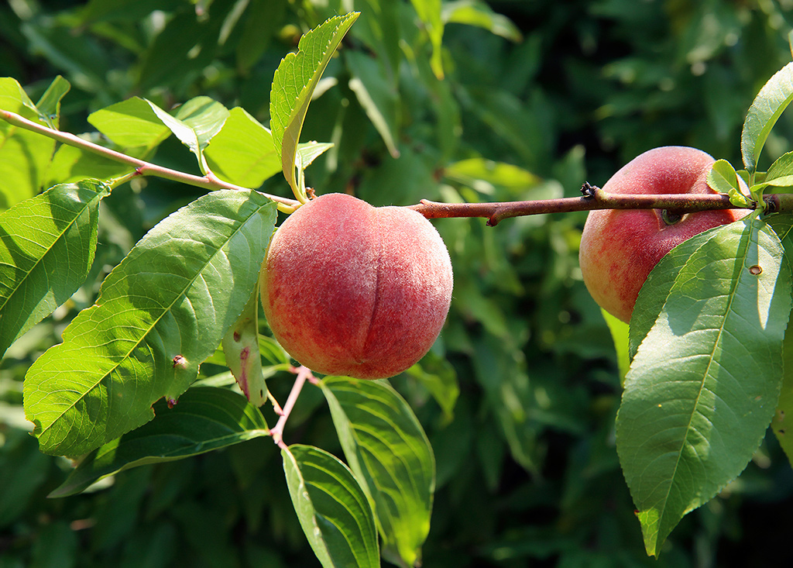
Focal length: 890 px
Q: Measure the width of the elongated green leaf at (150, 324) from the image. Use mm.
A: Around 40 mm.
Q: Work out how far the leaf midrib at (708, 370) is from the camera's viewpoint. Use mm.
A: Around 271 mm.
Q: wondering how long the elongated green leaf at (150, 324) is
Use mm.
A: Around 106 mm.
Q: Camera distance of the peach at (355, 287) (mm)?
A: Around 294 mm.
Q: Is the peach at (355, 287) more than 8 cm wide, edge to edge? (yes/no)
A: No.
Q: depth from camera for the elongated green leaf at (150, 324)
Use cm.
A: Around 28.0 cm.
